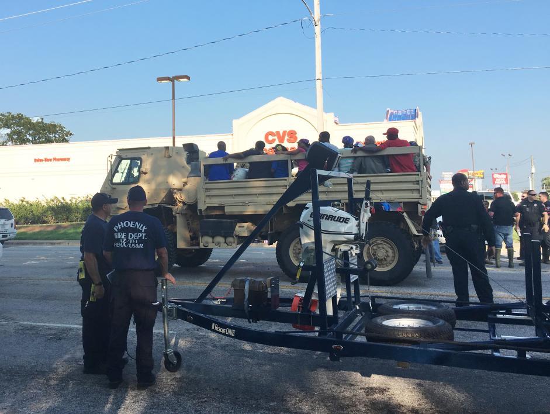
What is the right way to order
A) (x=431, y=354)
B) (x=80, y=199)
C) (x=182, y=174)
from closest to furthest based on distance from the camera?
(x=431, y=354) < (x=182, y=174) < (x=80, y=199)

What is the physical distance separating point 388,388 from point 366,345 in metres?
0.88

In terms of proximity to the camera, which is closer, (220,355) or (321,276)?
(321,276)

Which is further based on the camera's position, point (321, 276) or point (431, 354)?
point (321, 276)

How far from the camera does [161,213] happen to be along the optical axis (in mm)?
11461

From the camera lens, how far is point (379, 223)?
9570 millimetres

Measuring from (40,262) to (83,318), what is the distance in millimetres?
10682

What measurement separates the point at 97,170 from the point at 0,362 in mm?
35212

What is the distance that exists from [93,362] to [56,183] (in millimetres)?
37612

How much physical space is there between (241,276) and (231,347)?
513 cm

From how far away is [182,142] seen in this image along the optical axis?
3684 cm

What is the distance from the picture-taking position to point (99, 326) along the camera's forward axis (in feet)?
16.8

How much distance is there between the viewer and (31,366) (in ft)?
17.3

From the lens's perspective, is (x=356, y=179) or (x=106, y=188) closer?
(x=356, y=179)

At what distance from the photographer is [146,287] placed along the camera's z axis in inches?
181

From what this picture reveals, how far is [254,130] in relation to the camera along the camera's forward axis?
109ft

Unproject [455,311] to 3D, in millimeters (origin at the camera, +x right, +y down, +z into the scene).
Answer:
(1708, 996, 5023)

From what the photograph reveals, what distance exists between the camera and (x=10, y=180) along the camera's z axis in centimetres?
4066

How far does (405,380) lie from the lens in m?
4.66

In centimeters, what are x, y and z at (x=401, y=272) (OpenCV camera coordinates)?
(226, 117, 944)

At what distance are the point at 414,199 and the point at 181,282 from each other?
468 cm

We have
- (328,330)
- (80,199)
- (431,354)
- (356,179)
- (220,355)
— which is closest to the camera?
(431,354)

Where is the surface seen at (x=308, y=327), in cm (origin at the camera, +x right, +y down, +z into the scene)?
(31, 112, 494)
